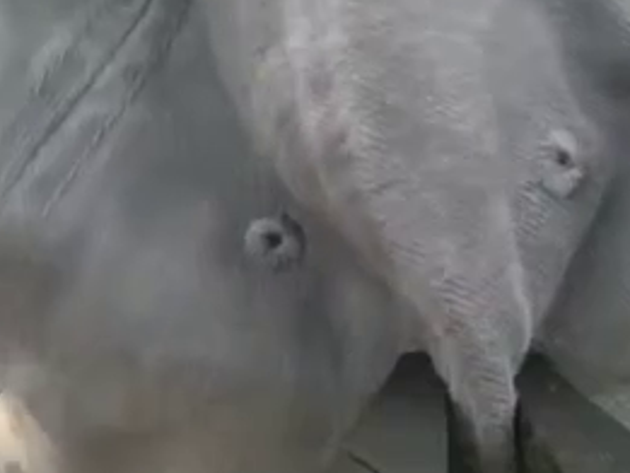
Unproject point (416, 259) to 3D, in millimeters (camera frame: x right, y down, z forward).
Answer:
(12, 3, 89)

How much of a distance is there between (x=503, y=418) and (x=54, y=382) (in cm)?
6.2

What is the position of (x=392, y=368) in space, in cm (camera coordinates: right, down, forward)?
(1.0, 1.7, 10.2)

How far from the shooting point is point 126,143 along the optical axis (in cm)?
10.8

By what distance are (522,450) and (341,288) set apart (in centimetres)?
3.4

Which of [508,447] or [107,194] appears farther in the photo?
[107,194]

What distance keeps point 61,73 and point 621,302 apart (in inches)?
3.18

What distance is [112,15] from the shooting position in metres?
0.11

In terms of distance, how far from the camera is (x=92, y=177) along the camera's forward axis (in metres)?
0.11

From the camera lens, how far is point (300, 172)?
0.10 m

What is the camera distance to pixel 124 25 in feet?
0.35

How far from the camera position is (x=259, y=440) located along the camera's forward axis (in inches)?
4.24

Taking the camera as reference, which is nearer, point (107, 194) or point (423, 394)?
point (423, 394)

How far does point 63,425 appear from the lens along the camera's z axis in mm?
113

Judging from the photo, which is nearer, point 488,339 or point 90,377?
point 488,339

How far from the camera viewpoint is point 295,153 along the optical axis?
3.85 inches

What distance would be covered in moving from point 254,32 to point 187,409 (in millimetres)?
51

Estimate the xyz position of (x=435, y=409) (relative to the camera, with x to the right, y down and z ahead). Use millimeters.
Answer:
(13, 19, 83)

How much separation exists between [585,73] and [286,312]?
5.1 cm

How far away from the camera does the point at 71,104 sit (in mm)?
108
